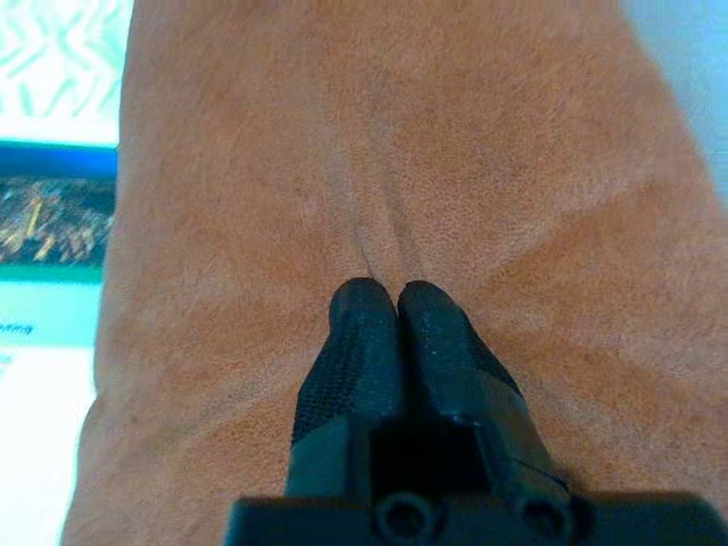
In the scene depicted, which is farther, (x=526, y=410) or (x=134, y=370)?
(x=134, y=370)

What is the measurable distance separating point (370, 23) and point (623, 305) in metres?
0.093

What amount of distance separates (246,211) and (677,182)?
105mm

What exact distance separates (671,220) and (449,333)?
2.70 inches

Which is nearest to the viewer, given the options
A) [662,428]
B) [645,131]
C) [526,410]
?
[526,410]

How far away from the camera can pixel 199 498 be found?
100mm

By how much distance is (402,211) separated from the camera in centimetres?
11.0

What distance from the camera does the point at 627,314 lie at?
0.325 ft

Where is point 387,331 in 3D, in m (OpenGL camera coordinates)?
(0.003, -0.010, -0.074)

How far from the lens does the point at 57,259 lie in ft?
0.761

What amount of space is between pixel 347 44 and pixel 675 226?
0.091 metres

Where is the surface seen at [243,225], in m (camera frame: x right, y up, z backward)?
(-0.032, 0.012, -0.121)

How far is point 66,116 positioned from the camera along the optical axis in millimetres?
274

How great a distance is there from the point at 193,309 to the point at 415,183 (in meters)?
0.064

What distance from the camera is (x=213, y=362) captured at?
0.367ft

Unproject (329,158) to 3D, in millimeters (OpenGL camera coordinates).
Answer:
(-10, 28, -117)

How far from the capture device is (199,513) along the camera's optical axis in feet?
0.325

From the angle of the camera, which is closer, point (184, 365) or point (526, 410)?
point (526, 410)

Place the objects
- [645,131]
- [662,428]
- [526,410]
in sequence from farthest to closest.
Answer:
[645,131] > [662,428] > [526,410]

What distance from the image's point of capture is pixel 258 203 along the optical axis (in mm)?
121

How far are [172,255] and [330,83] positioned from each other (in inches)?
2.44

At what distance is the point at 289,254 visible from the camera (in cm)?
11.6

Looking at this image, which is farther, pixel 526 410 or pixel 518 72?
pixel 518 72
